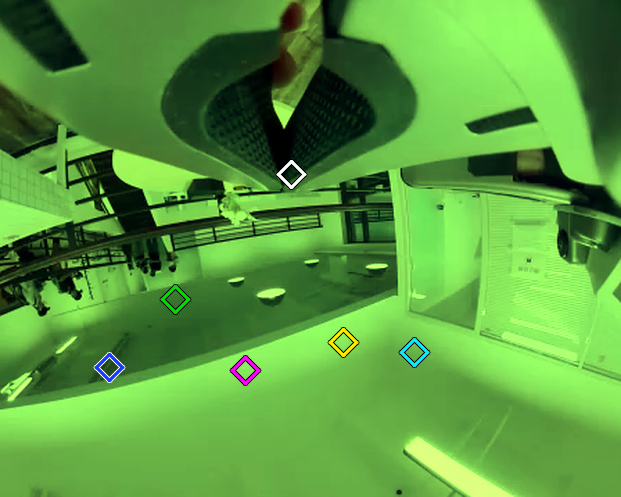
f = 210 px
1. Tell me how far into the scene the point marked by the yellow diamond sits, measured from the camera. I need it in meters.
Roughly 1.94 metres.
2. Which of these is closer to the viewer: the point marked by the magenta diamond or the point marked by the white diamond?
The point marked by the white diamond.
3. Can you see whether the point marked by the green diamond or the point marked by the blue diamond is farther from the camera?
The point marked by the green diamond is more distant.
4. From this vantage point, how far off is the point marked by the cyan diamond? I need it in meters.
The depth is 2.10 metres.
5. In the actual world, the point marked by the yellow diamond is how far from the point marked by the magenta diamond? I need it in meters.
Best guess: 0.99 metres.
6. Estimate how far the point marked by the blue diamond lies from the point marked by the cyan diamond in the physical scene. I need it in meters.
My estimate is 5.32 metres.
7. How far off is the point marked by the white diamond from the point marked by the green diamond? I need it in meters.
Close to 5.58 metres.
